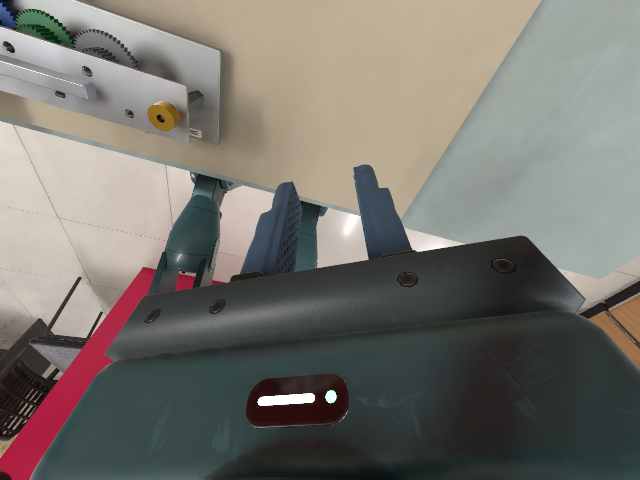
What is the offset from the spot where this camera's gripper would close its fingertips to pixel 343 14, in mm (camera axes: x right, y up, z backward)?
(19, 188, -92)

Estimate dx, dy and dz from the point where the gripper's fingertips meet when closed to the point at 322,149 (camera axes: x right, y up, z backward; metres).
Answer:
(0.000, 0.089, -0.179)

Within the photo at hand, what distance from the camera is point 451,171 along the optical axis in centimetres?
35.9

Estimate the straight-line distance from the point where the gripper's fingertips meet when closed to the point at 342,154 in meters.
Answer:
0.20

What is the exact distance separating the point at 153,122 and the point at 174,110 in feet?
0.07

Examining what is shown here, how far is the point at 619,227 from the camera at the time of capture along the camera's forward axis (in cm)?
42.1

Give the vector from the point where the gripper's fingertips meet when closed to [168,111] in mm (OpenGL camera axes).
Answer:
(-132, 78, -61)

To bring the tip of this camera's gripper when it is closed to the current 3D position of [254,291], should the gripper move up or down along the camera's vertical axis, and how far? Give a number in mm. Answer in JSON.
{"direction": "down", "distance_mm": 45}

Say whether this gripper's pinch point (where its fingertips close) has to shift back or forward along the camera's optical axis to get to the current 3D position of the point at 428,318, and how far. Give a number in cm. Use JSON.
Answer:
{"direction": "back", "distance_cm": 9.9}

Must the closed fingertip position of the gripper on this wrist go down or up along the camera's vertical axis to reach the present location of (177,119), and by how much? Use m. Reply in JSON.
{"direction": "up", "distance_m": 0.076}

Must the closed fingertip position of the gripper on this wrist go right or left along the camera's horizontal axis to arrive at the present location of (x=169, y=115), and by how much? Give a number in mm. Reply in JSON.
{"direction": "left", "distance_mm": 133}

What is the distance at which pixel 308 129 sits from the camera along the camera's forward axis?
0.31 m

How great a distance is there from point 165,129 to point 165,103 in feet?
0.07

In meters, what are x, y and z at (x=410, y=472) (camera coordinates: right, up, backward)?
(0.013, -0.032, -0.035)

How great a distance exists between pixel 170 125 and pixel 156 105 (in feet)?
0.06

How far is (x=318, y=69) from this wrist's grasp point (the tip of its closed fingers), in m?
0.20

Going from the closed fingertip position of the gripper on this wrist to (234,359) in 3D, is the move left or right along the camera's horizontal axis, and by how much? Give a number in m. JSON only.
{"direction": "left", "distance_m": 0.022}

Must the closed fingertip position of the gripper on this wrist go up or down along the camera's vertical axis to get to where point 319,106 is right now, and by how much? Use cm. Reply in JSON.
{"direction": "up", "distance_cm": 12.8}

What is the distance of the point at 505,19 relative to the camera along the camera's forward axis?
0.24 meters

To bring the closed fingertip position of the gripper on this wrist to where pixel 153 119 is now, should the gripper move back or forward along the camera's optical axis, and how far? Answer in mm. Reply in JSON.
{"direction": "forward", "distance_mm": 66}
